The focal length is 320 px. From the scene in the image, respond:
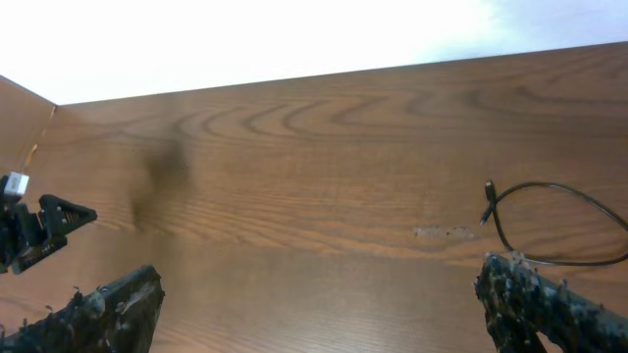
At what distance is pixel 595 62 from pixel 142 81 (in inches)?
34.99

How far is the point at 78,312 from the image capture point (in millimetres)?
65

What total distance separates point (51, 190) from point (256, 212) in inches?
24.87

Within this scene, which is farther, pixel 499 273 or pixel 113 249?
pixel 113 249

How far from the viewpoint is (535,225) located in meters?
0.429

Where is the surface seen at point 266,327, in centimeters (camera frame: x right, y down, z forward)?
(-7.1, 24.4, 50.7)

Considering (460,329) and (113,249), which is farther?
(113,249)

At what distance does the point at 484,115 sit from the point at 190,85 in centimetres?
62.7

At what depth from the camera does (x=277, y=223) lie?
566 millimetres

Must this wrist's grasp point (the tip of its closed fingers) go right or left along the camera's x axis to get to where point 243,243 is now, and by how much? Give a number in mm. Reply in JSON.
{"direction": "left", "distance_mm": 121}

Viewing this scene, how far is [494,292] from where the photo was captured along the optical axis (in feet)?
0.284

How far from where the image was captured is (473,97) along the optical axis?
1.718 feet

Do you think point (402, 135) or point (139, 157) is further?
point (139, 157)

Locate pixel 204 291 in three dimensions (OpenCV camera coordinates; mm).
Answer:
(-190, 209, 568)

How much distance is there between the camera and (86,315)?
0.066 m

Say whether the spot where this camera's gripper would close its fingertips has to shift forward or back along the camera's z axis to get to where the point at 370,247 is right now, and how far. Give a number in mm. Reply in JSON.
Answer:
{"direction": "forward", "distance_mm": 400}

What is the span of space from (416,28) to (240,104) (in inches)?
15.13

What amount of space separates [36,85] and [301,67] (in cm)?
77.3

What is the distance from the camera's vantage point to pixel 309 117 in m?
0.623

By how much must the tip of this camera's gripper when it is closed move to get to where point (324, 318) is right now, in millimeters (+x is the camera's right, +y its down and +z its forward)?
(20, 182, 387)

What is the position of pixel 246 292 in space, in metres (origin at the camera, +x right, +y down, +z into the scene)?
(-0.109, 0.200, 0.539)

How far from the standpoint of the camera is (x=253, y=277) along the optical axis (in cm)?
54.4

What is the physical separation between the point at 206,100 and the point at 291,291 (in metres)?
0.478

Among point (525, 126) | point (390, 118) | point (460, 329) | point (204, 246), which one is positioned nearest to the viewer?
point (460, 329)

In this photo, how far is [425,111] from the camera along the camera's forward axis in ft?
1.787

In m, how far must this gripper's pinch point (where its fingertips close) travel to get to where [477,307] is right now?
0.416

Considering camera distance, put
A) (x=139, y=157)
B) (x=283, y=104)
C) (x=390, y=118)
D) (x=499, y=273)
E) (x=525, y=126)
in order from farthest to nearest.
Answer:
(x=139, y=157), (x=283, y=104), (x=390, y=118), (x=525, y=126), (x=499, y=273)
